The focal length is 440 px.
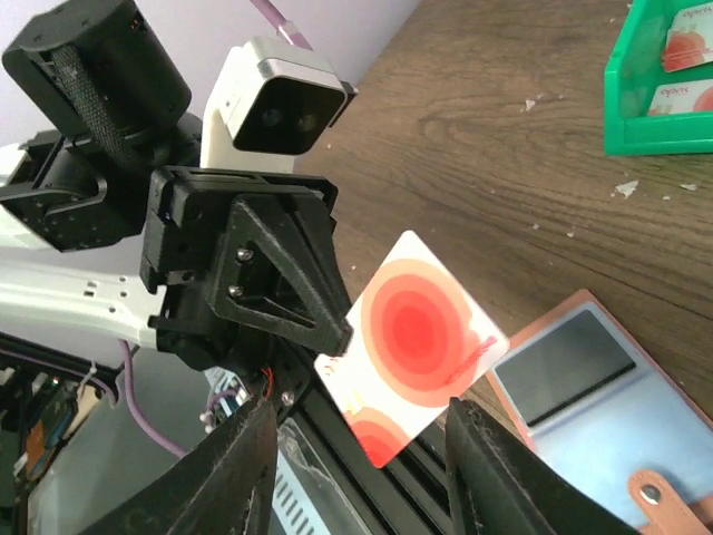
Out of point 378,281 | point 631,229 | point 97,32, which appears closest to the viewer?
point 378,281

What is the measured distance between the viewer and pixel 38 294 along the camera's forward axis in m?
0.398

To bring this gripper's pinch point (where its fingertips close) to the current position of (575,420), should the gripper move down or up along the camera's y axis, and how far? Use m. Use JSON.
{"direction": "down", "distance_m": 0.071}

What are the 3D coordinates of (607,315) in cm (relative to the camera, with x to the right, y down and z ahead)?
(18.8, 3.6, 32.0)

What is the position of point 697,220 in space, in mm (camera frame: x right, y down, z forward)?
(256, -35, 320)

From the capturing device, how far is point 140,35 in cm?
21.2

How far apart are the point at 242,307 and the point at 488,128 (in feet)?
1.305

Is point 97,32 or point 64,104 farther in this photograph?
point 64,104

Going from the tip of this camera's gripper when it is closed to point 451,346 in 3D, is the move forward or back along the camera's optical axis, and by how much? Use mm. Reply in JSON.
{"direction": "forward", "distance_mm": 50}

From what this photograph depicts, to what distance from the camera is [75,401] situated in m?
0.793

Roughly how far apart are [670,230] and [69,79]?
402mm

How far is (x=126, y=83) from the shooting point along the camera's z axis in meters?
0.214

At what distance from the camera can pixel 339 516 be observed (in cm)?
38.0

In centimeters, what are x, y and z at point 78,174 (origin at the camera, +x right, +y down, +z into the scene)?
(-17.1, -5.8, 26.7)

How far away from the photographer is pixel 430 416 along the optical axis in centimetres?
15.3

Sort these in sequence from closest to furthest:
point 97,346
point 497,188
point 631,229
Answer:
point 631,229
point 497,188
point 97,346

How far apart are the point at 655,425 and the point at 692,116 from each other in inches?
8.62

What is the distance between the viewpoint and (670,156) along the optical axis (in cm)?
35.5

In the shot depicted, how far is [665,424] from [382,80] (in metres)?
0.597

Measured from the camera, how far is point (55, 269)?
0.413 metres

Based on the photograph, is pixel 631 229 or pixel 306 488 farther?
pixel 306 488

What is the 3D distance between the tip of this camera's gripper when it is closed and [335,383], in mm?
97

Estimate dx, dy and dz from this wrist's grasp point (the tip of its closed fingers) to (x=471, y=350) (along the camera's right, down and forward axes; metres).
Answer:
(0.036, -0.008, 0.045)

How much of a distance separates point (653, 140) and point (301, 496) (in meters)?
0.433

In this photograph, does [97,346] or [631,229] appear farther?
[97,346]

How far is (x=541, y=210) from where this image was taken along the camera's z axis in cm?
40.5

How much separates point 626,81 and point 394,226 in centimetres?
26.1
